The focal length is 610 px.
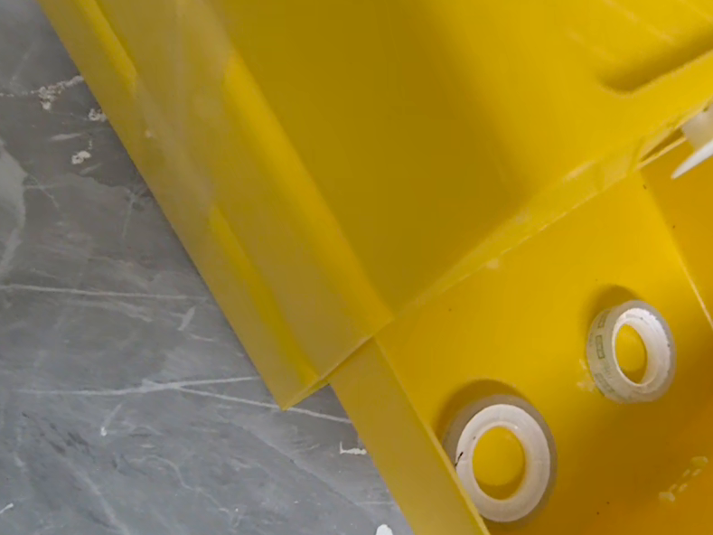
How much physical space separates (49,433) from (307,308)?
13.9 centimetres

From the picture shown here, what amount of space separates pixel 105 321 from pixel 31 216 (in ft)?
0.16

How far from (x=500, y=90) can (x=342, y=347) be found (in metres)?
0.10

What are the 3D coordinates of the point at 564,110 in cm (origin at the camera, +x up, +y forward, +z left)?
(2.0, 8.4, -2.9)

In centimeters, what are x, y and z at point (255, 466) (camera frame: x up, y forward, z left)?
(-8.3, 27.3, 4.2)

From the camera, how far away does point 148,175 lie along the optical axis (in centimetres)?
27.8

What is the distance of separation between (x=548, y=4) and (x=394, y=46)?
24mm

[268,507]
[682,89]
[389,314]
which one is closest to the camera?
[682,89]

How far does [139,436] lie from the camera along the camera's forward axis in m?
0.27

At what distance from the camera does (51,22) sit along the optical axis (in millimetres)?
302

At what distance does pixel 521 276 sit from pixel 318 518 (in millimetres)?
136

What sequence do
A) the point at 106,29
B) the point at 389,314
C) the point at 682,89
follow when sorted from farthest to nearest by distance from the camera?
the point at 106,29 > the point at 389,314 > the point at 682,89

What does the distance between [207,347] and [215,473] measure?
0.05m

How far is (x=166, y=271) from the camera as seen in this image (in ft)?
0.96

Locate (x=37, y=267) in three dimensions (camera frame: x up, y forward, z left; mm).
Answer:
(-3, 279, 122)

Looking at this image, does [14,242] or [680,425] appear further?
[14,242]

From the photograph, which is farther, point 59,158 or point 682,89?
point 59,158

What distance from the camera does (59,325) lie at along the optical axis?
27.4 cm

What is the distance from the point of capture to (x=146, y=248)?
0.29 m

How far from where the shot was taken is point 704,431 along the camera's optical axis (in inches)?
9.15

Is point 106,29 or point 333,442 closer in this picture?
point 106,29

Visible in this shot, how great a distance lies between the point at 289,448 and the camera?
0.28 metres

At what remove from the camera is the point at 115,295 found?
283mm
